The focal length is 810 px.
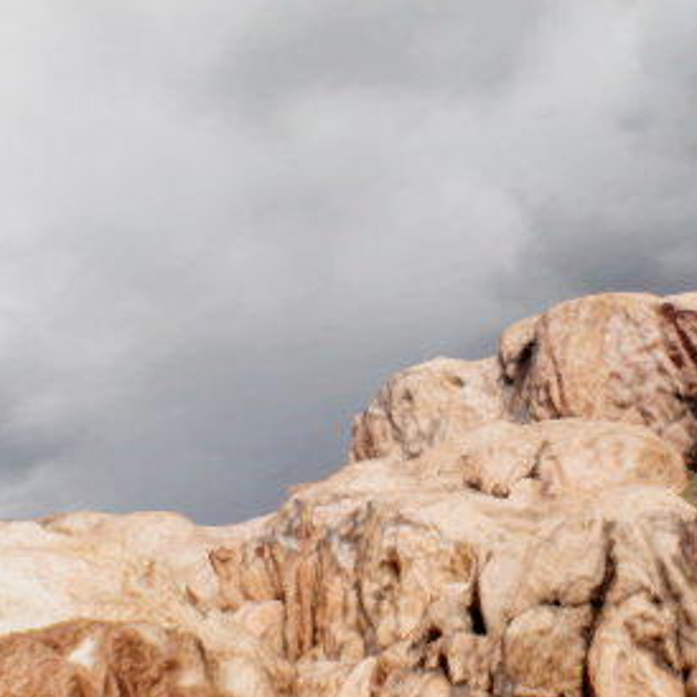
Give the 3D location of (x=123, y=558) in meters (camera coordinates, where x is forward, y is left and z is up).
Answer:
(56.62, 14.51, -14.12)

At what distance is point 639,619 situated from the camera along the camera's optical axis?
1800cm

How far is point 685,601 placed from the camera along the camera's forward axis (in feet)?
63.1

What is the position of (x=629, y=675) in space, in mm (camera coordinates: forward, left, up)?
(17373, -6281, -7240)

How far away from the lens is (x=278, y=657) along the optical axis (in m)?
60.1

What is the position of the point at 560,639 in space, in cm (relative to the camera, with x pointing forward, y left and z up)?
(1938, -528, -713)

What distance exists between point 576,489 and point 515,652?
60.0 metres

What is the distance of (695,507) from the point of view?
6715cm

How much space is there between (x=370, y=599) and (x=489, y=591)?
4478cm

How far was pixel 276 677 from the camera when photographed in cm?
5383

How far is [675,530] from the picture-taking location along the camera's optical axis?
22219mm

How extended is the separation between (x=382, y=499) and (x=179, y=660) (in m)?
28.7

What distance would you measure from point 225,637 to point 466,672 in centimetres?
3887

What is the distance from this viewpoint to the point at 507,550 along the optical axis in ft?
79.2

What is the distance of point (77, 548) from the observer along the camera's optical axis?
58060 mm

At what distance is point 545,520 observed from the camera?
71.0 meters

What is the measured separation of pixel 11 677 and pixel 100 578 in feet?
45.2
